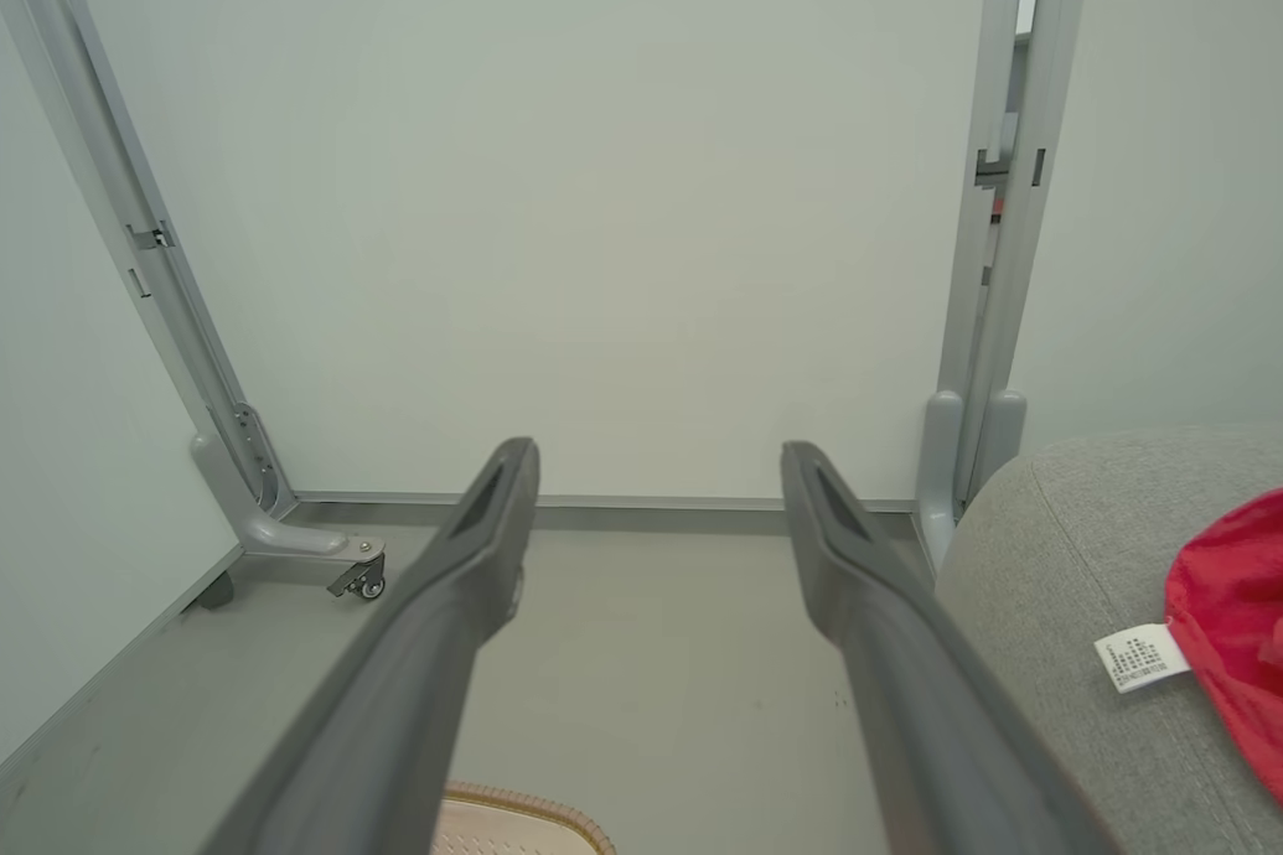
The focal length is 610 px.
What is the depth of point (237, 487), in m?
0.77
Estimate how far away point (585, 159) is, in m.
0.62
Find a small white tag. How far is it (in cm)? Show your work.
Pixel: (1142, 658)
Edges: (1106, 668), (1175, 642)
Size in pixels = √((1175 − 1106)² + (668 − 642)²) = 74 px
Real size ≈ 2.9 cm
Distance from the camera = focal length × real size / size in pixels = 610 × 2.9 / 74 = 23.9 cm
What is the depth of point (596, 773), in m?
0.56
